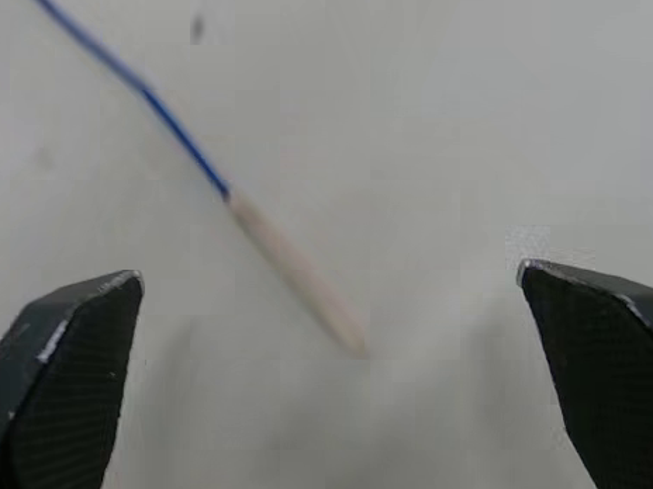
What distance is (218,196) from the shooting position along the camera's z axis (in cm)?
14.3

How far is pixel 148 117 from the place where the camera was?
0.494 ft

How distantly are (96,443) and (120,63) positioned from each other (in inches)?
4.69

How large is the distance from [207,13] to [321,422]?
125 mm

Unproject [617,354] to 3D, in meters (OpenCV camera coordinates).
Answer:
(0.039, 0.015, 0.076)

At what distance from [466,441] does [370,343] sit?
29mm

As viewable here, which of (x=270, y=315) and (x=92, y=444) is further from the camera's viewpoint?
(x=270, y=315)

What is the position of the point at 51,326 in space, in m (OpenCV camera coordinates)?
(-0.035, 0.010, 0.067)

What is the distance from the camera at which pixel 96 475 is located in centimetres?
7.6

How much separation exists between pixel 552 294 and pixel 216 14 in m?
0.129

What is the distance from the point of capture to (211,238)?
13.8 cm

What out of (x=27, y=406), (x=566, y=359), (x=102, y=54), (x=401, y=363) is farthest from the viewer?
(x=102, y=54)

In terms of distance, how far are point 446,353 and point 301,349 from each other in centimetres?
3.3

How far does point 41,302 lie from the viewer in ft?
0.237

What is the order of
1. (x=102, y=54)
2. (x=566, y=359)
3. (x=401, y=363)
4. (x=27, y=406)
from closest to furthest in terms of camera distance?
(x=27, y=406), (x=566, y=359), (x=401, y=363), (x=102, y=54)

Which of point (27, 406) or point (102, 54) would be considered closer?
point (27, 406)

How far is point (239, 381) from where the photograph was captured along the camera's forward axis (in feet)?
0.407

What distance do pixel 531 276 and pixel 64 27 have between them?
151 millimetres

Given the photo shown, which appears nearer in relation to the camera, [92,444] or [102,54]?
[92,444]

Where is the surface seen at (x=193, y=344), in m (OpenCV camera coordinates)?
(-0.031, 0.023, 0.126)

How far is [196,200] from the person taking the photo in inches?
5.58

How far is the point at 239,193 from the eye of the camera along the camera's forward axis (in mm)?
144

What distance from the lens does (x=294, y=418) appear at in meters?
0.122
